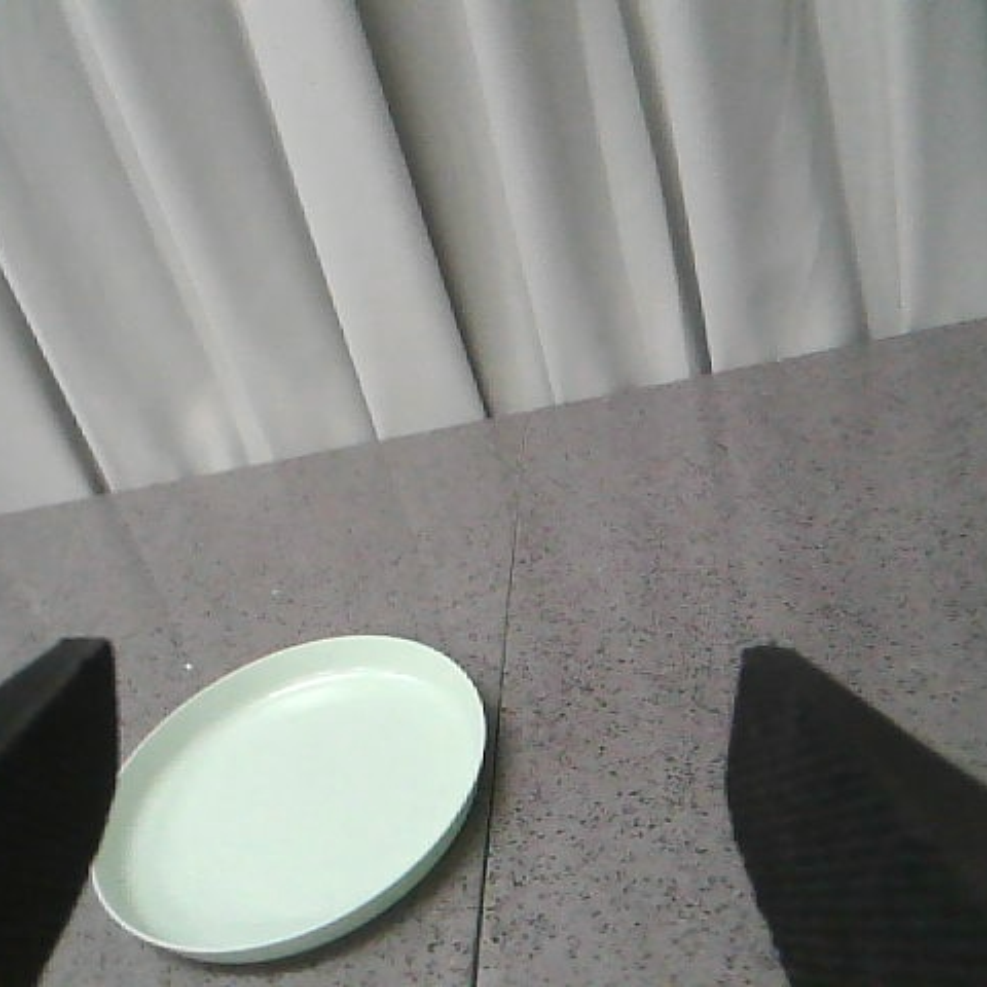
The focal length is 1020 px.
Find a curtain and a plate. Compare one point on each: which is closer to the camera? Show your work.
Curtain: at (393, 225), depth: about 72.6 cm
Plate: at (288, 800), depth: about 47.2 cm
Compare the depths: 47.2 < 72.6
Closer to the camera: plate
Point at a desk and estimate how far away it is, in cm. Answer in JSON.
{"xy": [846, 476], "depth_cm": 58.6}
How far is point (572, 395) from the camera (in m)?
0.783
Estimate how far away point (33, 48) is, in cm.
71.6
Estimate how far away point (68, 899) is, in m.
0.103
